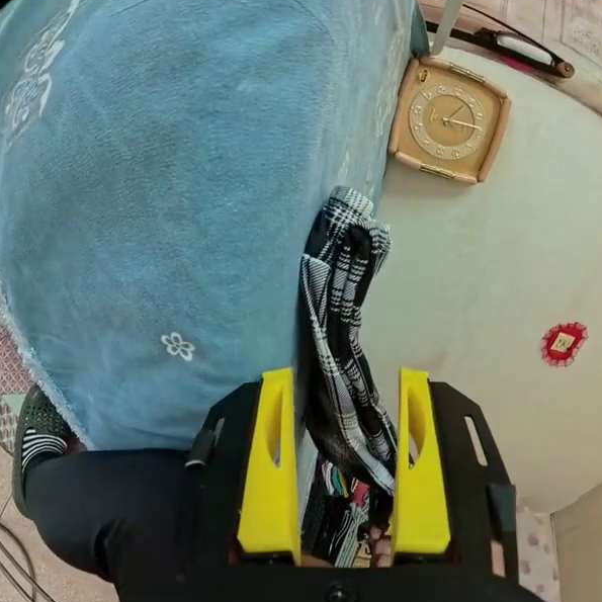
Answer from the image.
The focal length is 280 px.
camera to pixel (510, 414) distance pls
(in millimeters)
1436 millimeters
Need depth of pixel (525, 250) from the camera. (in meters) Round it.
1.04 meters
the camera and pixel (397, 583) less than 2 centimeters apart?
no
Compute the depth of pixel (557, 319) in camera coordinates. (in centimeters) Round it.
109 centimeters
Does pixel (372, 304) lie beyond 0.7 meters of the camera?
yes
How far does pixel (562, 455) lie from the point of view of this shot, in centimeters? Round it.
140 centimeters
